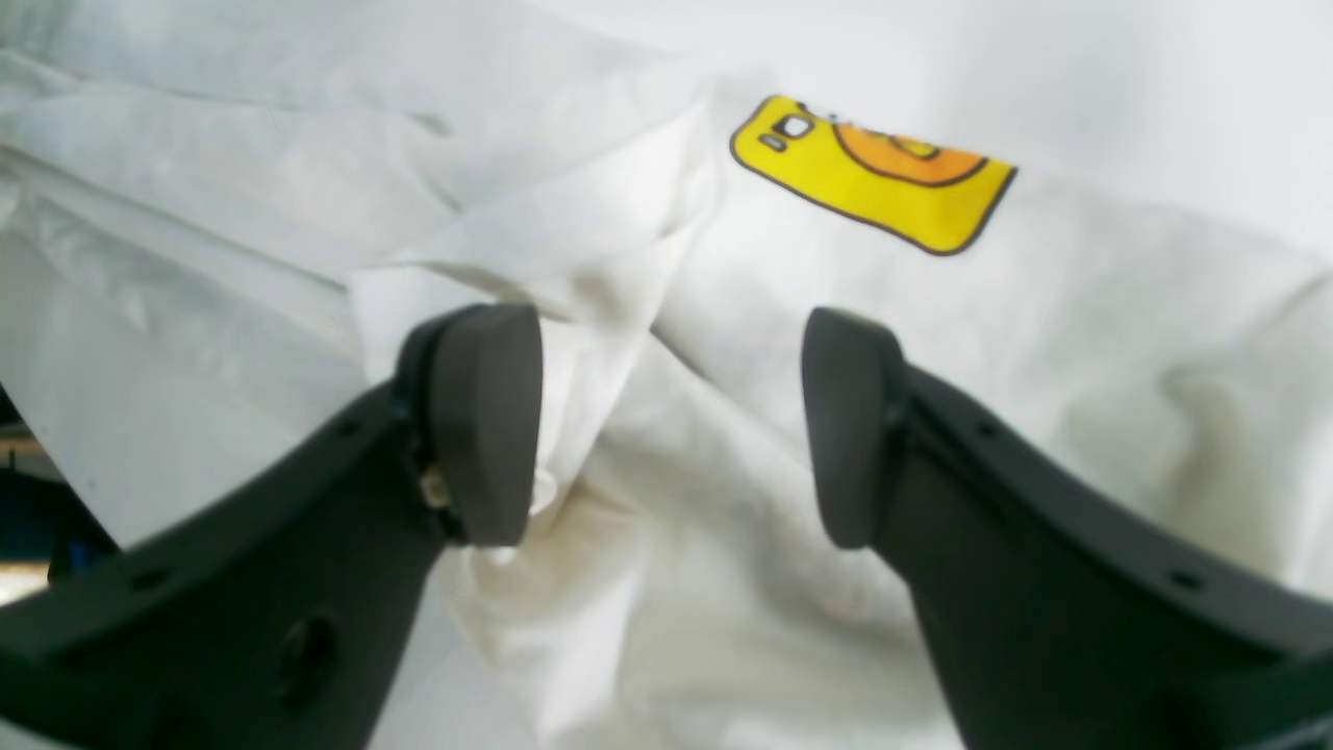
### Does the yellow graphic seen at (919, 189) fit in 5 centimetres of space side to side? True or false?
True.

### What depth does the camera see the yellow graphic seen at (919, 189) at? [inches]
6.7 inches.

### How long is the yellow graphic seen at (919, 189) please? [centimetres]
8.2 centimetres.

